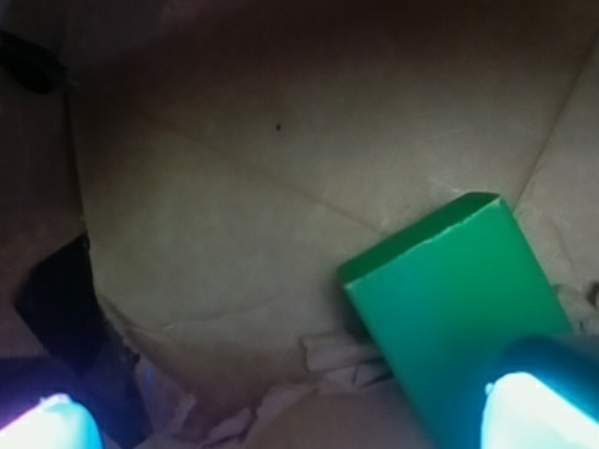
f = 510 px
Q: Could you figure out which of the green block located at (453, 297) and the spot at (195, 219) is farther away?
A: the spot at (195, 219)
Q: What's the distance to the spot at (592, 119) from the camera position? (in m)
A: approximately 0.101 meters
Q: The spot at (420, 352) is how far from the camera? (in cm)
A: approximately 8.6 centimeters
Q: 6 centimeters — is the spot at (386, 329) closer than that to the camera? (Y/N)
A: N
